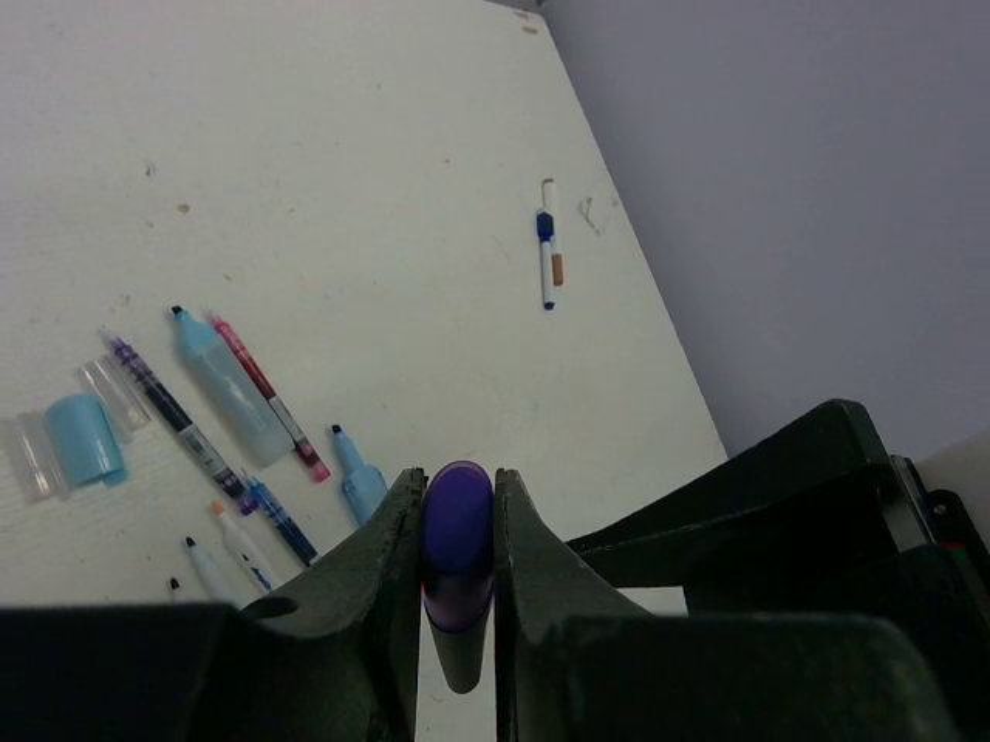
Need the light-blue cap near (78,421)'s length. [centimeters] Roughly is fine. 4
